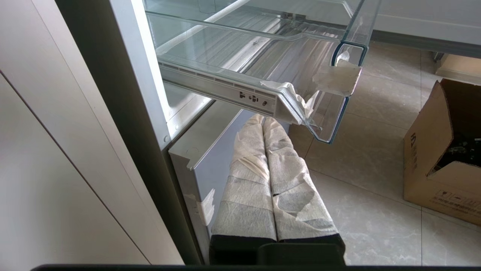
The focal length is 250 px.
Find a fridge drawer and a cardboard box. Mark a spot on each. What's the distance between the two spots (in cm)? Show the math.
Fridge drawer: at (268, 55), depth ~ 43.9 cm
Cardboard box: at (445, 189), depth ~ 101.2 cm
Difference across the image ~ 88.9 cm
Depth difference = 101.2 - 43.9 = 57.3 cm
Total distance = sqrt(difference across the image**2 + depth difference**2) = sqrt(88.9**2 + 57.3**2) = 105.8 cm
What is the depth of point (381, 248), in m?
1.020
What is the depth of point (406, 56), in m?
2.102
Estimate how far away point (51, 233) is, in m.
0.260
